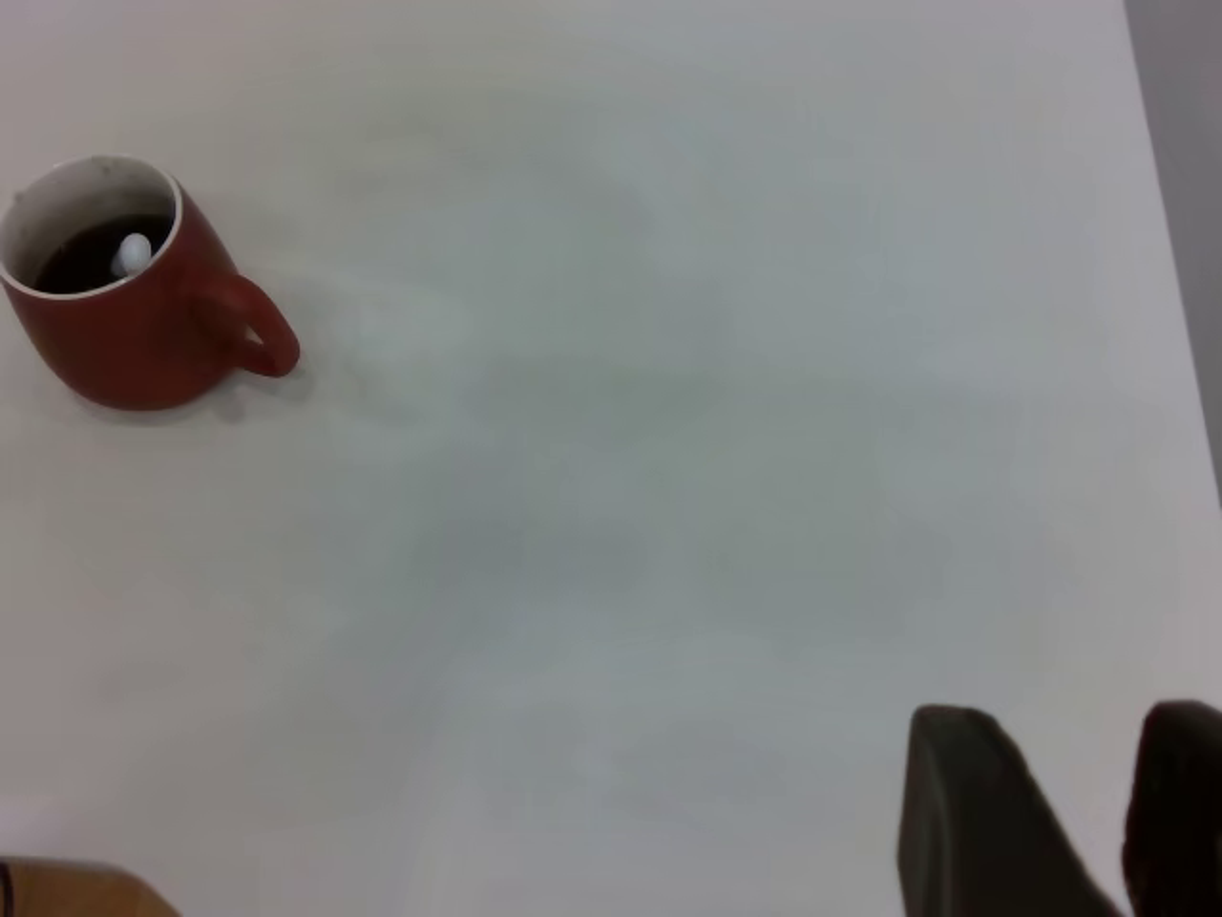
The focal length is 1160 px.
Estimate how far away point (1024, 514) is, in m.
0.533
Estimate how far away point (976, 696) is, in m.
0.491
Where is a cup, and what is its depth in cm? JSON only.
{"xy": [125, 337], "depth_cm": 51.6}
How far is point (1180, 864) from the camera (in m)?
0.119
